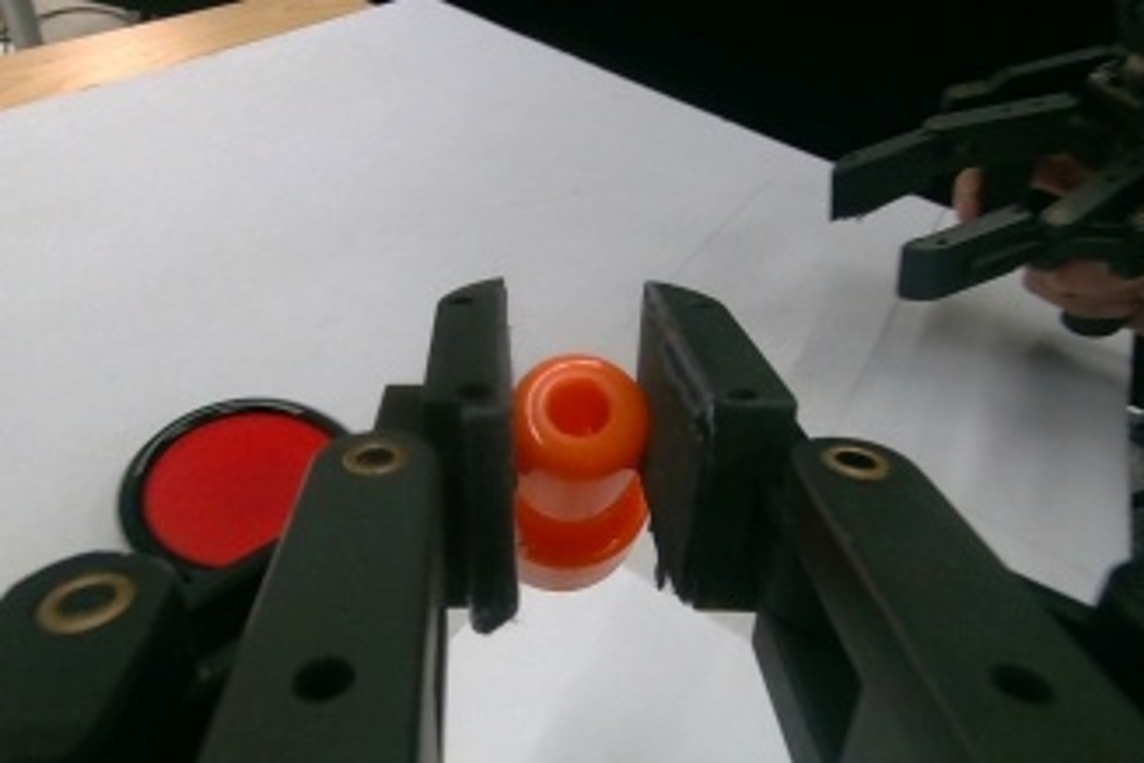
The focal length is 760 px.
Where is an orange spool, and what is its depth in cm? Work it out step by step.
Position in the image: (578, 428)
Opposite edges: (580, 355), (580, 586)
Apparent size = 586 - 355 = 231 px
Actual size ≈ 3.4 cm
Distance = focal length × actual size / apparent size = 760 × 3.4 / 231 = 11.2 cm
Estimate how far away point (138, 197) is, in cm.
32.0
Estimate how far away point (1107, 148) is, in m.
0.273
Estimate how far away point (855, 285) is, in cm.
37.0
